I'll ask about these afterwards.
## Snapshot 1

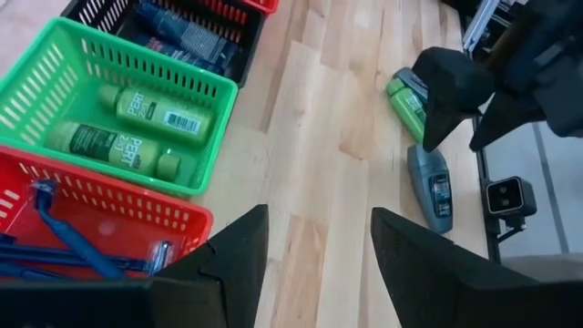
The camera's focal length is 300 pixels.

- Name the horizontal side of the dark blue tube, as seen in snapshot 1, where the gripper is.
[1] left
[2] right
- 2
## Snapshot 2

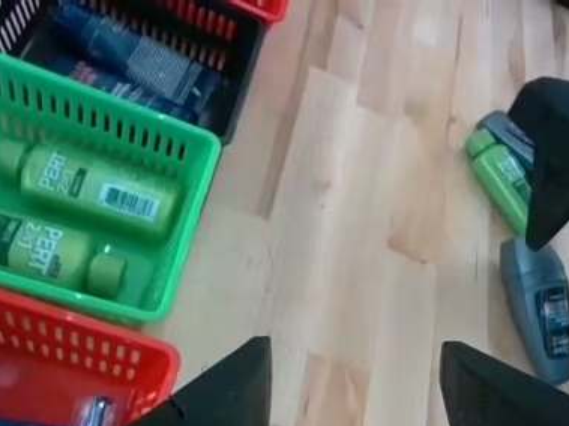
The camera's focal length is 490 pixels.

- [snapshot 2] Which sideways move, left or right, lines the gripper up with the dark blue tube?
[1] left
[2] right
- 1
